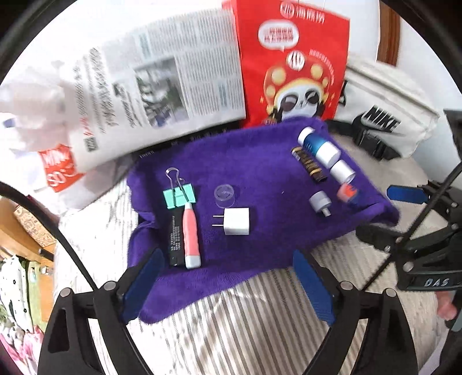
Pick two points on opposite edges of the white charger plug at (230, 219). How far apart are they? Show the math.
True size ≈ 3.0 cm
Opposite edges: (230, 208), (230, 234)
Size in pixels = 234 - 208 = 26 px
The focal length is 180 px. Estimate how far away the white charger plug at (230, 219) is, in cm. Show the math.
Distance = focal length × true size / size in pixels = 180 × 3.0 / 26 = 20.8 cm
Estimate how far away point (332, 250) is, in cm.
18.9
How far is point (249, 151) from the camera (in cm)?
29.1
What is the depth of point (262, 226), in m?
0.215
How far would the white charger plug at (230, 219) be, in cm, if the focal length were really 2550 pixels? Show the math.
Distance = focal length × true size / size in pixels = 2550 × 3.0 / 26 = 294.2 cm
